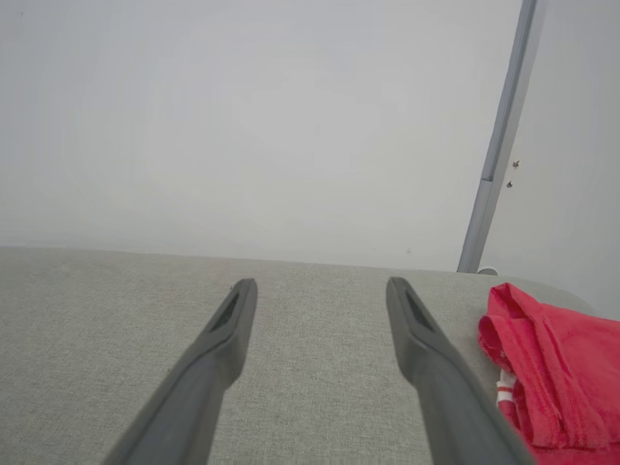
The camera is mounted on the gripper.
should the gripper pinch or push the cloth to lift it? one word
Pinch

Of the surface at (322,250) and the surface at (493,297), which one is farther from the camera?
surface at (322,250)

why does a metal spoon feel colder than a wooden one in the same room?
Metal conducts heat away from your hand faster than wood does.

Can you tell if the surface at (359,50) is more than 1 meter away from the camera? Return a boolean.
false

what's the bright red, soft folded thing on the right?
A folded red cloth

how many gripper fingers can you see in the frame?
There are two gripper fingers.

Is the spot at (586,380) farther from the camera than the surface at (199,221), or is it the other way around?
surface at (199,221)

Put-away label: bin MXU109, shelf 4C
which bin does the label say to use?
Bin MXU109

